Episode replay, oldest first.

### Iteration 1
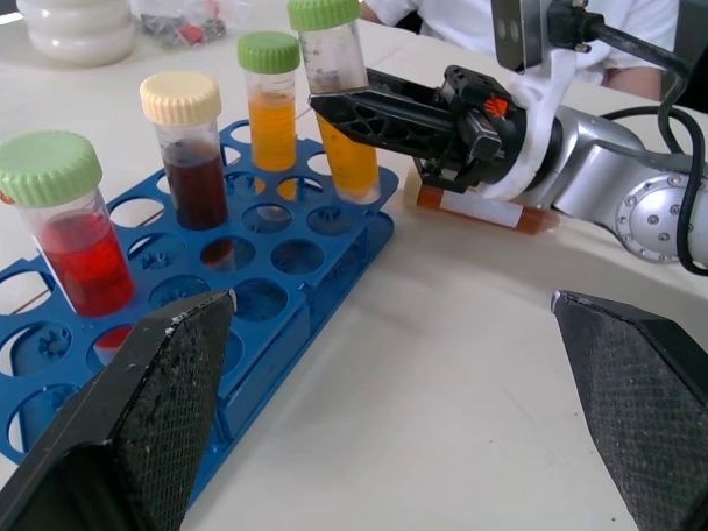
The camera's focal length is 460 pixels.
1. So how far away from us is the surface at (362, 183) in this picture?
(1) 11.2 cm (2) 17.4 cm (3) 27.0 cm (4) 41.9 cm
3
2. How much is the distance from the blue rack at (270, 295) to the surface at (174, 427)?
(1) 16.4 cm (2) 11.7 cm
1
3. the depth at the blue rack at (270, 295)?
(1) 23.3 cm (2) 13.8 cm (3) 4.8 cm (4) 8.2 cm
1

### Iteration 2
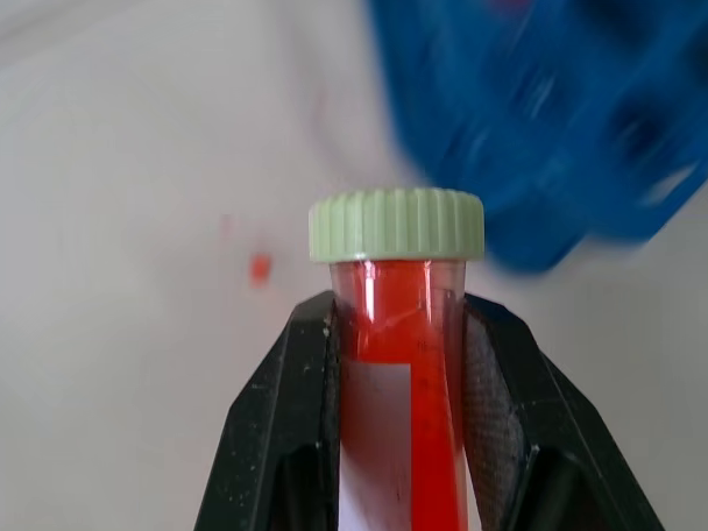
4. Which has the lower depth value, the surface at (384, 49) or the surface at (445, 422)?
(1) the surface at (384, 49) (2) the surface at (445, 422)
2
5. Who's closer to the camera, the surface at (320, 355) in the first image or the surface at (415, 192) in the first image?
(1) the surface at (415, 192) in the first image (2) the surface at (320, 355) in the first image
2
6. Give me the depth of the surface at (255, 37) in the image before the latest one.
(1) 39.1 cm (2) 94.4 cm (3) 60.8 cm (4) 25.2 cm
4
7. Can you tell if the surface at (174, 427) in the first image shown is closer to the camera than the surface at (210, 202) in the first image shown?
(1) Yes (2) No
1
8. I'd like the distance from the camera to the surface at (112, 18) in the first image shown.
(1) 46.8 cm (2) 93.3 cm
1
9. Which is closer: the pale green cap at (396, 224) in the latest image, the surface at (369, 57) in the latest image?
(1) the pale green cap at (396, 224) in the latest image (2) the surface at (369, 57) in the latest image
1
